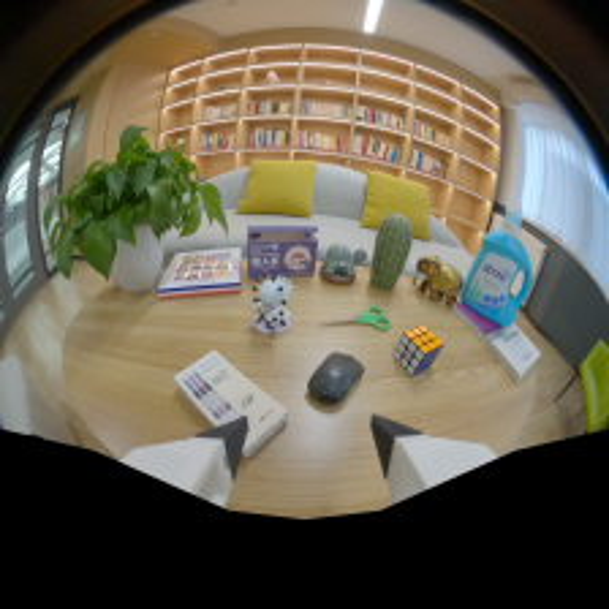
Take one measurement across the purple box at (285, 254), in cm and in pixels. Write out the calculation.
Actual size ≈ 15.6 cm
Opposite edges: (248, 254), (316, 254)
Size in the image = 316 - 248 = 68 px
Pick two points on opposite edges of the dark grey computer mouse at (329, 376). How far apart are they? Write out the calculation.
Actual size ≈ 5.4 cm
Opposite edges: (316, 367), (349, 391)
Size in the image = √((349 - 316)² + (391 - 367)²) = 41 px
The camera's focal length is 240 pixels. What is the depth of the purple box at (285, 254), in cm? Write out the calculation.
Distance = focal length · actual size / size in the image = 240 · 15.6 / 68 = 55.1 cm
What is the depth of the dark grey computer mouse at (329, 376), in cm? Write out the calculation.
Distance = focal length · actual size / size in the image = 240 · 5.4 / 41 = 31.6 cm
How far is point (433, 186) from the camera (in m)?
2.154
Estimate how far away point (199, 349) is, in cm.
35.1
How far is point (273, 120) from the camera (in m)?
1.963
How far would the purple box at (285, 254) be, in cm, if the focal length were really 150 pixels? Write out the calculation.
Distance = focal length · actual size / size in the image = 150 · 15.6 / 68 = 34.4 cm
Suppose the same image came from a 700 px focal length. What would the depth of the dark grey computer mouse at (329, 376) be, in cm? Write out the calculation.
Distance = focal length · actual size / size in the image = 700 · 5.4 / 41 = 92.2 cm
